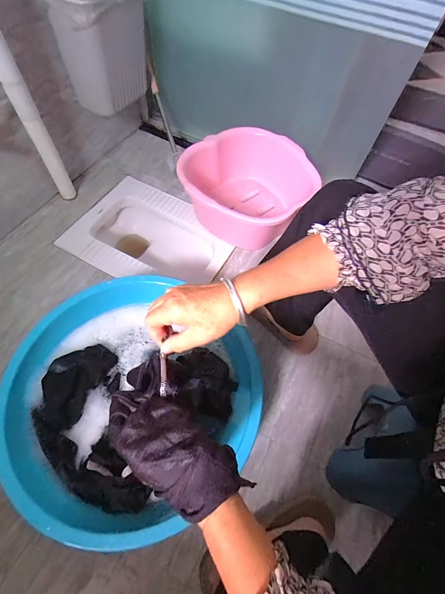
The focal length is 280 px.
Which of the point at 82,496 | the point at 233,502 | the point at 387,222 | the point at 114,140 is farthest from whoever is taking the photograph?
the point at 114,140

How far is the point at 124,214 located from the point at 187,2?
679 millimetres

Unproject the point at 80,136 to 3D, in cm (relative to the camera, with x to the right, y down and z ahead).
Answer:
(-56.0, -63.2, 111.0)

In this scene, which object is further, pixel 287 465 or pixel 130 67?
pixel 130 67

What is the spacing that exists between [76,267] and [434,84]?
210.2 cm

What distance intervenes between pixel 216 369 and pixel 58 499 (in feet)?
1.100

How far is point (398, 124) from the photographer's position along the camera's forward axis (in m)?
1.309

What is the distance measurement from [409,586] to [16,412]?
645 millimetres

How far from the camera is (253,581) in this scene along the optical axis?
20.0 centimetres

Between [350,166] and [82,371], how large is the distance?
1.548 m

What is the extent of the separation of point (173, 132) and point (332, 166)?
2.817 feet

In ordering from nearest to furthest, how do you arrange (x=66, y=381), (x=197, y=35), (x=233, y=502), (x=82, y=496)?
(x=233, y=502) < (x=82, y=496) < (x=66, y=381) < (x=197, y=35)

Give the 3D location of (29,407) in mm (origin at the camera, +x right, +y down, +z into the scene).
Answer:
(-376, 216, 550)

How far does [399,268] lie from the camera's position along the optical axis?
29.6cm

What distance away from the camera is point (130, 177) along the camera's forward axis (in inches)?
39.80

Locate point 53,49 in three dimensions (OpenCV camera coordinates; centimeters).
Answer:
(-45.0, -65.8, 74.9)

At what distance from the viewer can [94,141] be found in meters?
1.137

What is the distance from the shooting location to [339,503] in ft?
1.963

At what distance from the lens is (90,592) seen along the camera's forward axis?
1.661 feet

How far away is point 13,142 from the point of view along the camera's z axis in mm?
760

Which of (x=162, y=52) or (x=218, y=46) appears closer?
(x=218, y=46)

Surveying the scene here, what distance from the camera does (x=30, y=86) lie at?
777 mm

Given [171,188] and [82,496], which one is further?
[171,188]
